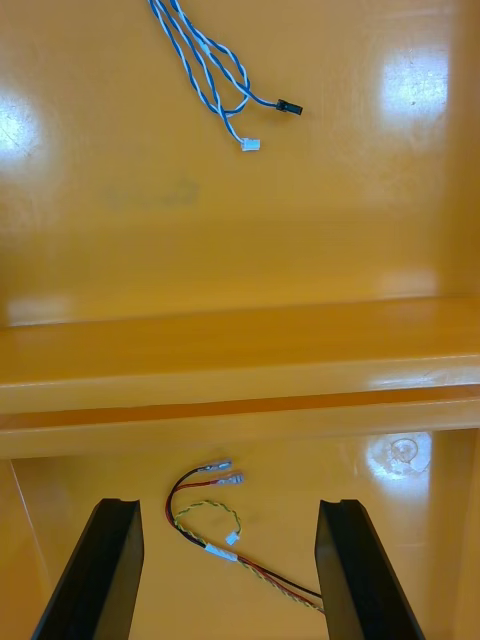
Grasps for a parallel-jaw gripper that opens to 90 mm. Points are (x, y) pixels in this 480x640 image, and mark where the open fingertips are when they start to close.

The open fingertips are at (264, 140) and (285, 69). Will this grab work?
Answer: Yes

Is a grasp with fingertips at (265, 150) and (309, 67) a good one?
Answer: Yes

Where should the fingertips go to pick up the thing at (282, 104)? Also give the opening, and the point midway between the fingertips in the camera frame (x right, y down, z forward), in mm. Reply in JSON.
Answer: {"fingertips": [[266, 133], [285, 76]], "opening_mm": 26, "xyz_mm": [21, -102, 186]}

